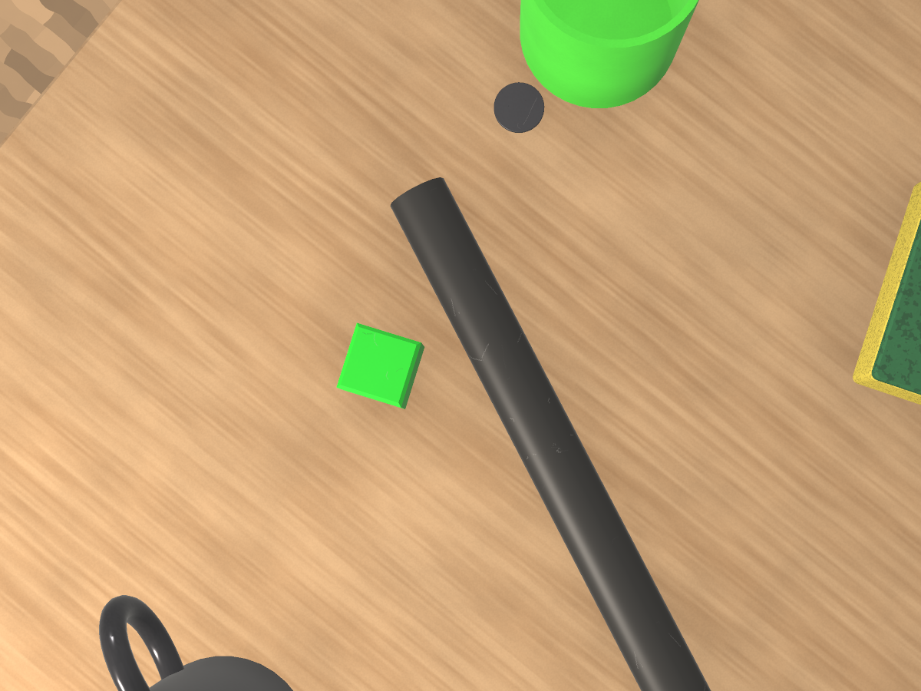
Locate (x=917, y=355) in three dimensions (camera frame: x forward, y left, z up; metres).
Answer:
(0.555, -0.179, -0.004)

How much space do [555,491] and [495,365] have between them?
0.183 ft

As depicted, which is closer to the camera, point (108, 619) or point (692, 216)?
point (108, 619)

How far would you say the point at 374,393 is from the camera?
57.0 centimetres

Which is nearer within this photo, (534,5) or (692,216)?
(534,5)

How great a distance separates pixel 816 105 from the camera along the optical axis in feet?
1.97

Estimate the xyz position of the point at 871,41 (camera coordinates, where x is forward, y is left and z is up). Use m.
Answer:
(0.602, -0.175, 0.129)

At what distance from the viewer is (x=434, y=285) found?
22.90 inches

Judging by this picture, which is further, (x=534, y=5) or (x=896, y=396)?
(x=896, y=396)

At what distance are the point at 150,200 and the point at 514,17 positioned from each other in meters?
0.17

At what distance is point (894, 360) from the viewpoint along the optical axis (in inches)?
21.85

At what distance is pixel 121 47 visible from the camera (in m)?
0.61

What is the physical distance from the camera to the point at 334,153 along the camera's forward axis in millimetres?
605

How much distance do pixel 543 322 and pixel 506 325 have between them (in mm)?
29

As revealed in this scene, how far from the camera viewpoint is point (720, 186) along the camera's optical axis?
0.60 meters

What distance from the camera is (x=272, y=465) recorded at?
0.60 m

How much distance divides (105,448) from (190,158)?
12.9 cm
